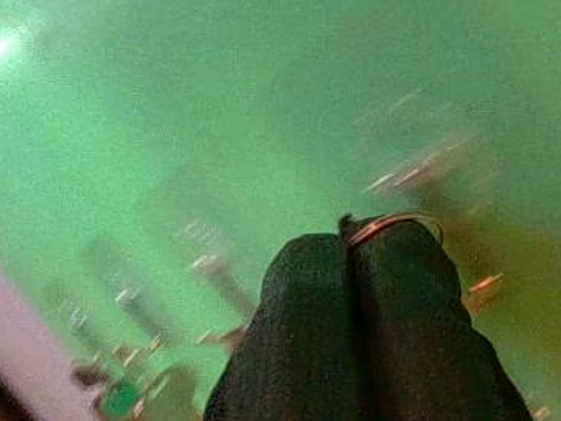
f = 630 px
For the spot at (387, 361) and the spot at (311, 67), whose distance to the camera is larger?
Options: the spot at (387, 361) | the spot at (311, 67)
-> the spot at (311, 67)
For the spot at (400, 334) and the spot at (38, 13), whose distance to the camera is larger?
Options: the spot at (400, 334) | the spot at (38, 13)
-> the spot at (38, 13)
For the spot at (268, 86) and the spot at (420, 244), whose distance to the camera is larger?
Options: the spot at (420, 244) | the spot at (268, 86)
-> the spot at (268, 86)
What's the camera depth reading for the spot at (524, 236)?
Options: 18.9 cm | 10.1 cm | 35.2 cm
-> 10.1 cm
